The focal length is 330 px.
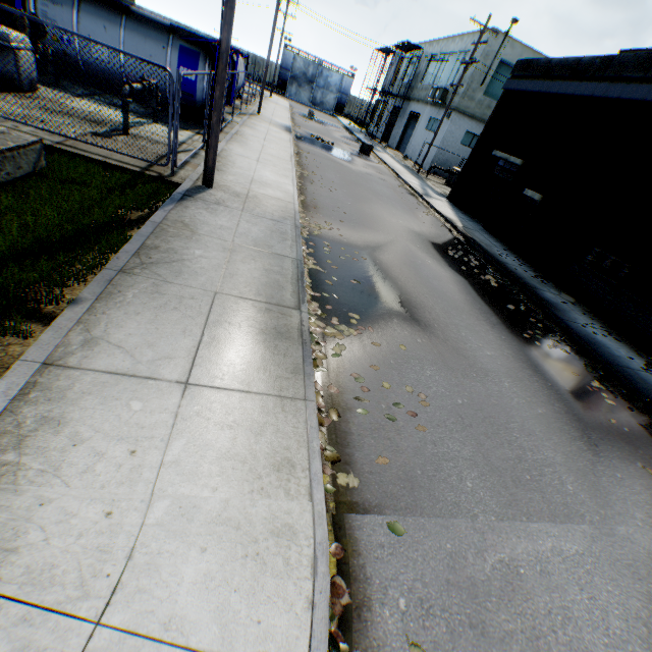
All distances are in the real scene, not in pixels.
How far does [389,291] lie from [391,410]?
11.9 feet

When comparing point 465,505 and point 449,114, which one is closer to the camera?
point 465,505

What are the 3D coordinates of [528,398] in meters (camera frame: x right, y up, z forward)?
(3.66, -1.32, 5.89)

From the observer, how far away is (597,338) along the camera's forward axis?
909 cm

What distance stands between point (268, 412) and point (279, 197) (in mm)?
7844

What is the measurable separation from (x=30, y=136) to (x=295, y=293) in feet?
19.1

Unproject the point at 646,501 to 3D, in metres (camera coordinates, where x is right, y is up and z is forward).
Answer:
(4.68, -2.57, 4.77)

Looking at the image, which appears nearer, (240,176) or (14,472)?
(14,472)

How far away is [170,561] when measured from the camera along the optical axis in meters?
2.32

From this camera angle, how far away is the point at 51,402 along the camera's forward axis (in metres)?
2.91

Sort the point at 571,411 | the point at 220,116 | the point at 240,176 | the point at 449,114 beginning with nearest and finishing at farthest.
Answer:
1. the point at 571,411
2. the point at 220,116
3. the point at 240,176
4. the point at 449,114

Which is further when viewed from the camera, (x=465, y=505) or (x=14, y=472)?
(x=465, y=505)

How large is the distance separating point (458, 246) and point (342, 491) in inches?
472

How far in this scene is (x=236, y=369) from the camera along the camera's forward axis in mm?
3930

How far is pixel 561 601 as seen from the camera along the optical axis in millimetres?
3217

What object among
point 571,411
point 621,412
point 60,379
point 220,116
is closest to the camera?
point 60,379

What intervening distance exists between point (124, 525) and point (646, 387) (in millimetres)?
10253

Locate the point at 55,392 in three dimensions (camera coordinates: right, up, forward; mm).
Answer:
(-2487, -614, 2998)

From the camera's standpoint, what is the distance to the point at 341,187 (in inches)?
564

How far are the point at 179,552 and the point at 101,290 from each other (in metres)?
3.35

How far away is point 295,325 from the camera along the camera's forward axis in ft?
16.4

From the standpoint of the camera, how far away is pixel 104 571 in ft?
7.13

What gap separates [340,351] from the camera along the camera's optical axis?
16.9 ft
